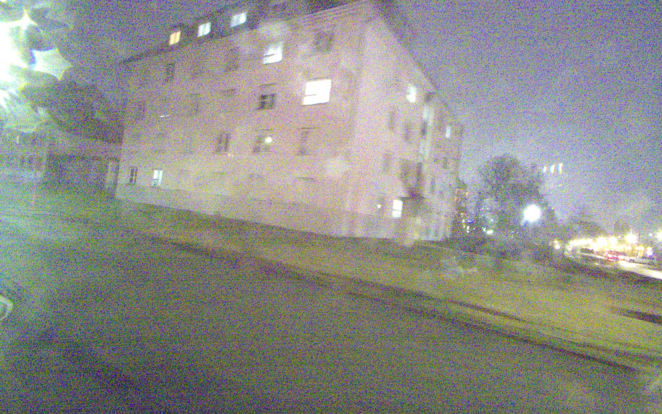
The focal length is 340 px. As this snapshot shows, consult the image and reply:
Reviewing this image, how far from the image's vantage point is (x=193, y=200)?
2422cm

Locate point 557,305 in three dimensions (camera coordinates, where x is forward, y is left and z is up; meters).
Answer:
(7.30, -4.82, -1.85)

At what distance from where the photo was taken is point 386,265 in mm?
9903

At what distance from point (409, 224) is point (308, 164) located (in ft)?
20.7

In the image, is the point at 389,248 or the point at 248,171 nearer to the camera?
the point at 389,248

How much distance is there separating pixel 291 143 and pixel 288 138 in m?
0.43

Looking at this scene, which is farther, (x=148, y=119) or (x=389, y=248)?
(x=148, y=119)

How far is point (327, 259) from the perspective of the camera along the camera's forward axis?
372 inches

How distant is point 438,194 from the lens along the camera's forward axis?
104 feet

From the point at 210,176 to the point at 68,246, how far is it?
16.2 metres

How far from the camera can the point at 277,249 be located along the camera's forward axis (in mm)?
10312

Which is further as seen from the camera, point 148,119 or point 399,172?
point 148,119

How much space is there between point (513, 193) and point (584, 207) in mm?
35527

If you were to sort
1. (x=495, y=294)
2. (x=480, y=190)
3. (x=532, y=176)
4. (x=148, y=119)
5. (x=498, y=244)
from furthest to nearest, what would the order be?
(x=480, y=190) → (x=532, y=176) → (x=148, y=119) → (x=498, y=244) → (x=495, y=294)

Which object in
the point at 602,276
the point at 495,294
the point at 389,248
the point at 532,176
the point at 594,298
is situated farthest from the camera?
the point at 532,176

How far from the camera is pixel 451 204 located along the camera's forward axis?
3599 cm

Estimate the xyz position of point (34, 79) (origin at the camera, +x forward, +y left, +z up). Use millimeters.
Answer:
(17281, 15152, 6689)

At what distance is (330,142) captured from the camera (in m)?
18.1

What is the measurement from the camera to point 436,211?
31825 mm

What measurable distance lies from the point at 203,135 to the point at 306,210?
1072cm

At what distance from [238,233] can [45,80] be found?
43.8 ft

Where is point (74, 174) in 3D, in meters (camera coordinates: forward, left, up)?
(42.19, 31.99, 4.96)

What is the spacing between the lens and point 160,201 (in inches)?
1045
